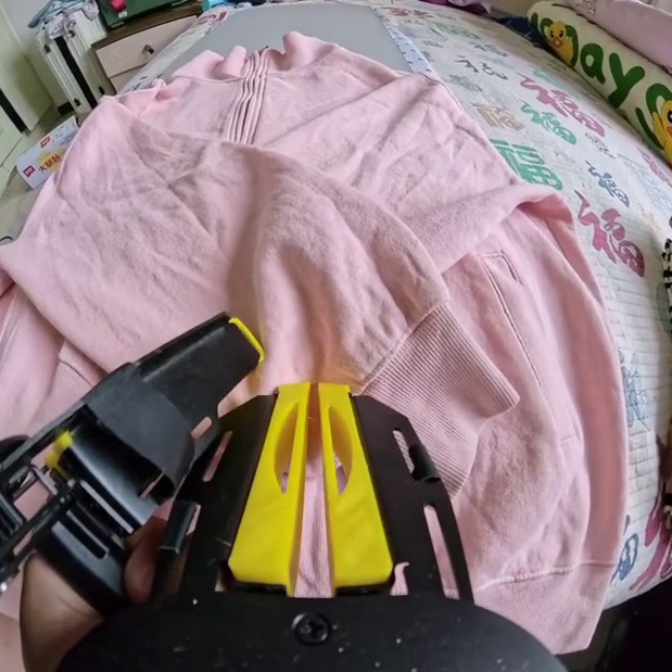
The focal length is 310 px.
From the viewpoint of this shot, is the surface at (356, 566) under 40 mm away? No.
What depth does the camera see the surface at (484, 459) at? Close to 180 mm.
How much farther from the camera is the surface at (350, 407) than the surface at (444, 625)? That's about 67 mm.
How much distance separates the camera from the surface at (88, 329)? It's about 193 mm away.
